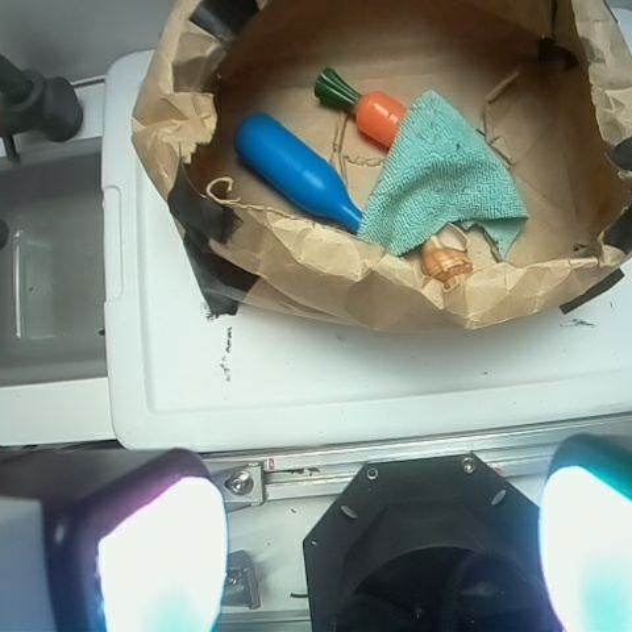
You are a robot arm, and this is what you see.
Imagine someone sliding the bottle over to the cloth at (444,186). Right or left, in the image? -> right
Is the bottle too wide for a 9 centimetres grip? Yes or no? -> no
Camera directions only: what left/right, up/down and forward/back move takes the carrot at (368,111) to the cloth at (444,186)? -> right: 4.9 centimetres, down: 5.8 centimetres, back: 1.8 centimetres
